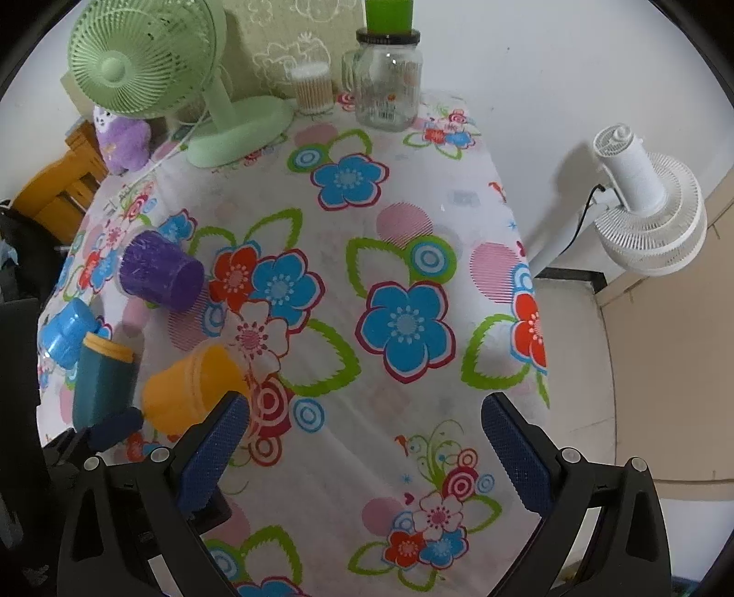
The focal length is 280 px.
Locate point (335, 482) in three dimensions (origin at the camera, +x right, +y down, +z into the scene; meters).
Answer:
(-0.023, 0.130, 0.188)

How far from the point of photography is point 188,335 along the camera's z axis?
233 mm

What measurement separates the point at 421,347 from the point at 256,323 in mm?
142

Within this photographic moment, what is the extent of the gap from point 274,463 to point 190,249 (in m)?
0.239

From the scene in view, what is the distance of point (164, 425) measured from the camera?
164mm

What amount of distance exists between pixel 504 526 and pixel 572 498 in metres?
0.189

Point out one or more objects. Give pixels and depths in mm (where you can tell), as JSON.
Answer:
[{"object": "cotton-swab tub", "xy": [312, 87], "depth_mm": 300}, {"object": "green fan", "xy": [152, 77]}, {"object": "purple plush", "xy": [122, 137]}, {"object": "white fan", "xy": [651, 211]}, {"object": "green lid", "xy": [389, 17]}]

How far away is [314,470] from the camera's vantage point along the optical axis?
0.192 metres

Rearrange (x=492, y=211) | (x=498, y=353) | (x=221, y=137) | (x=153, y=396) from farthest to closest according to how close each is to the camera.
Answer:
(x=221, y=137) > (x=492, y=211) > (x=498, y=353) > (x=153, y=396)

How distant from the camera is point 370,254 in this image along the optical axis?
0.826 feet

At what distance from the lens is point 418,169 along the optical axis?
0.951ft

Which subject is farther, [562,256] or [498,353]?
[562,256]

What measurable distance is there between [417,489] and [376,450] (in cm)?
4.6

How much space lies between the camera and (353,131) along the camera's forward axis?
32.1 centimetres

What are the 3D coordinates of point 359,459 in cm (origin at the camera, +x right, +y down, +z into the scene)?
(-0.4, 11.0, 19.4)

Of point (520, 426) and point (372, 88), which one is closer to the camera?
point (520, 426)

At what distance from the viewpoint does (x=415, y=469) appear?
0.622ft

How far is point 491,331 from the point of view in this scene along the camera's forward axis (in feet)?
0.735
